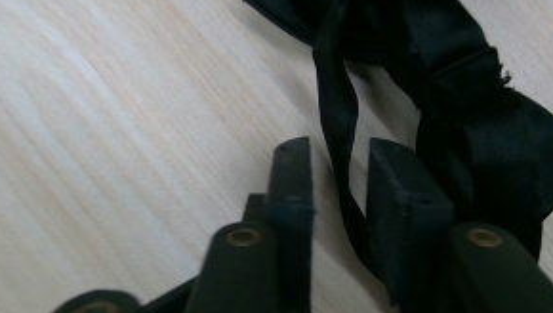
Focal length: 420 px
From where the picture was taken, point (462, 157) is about 8.2 centimeters away.
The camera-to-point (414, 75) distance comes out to 9.5 centimeters.
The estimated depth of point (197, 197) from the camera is 11.8 centimeters.
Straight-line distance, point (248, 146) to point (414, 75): 4.8 centimeters.
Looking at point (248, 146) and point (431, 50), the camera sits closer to point (431, 50).
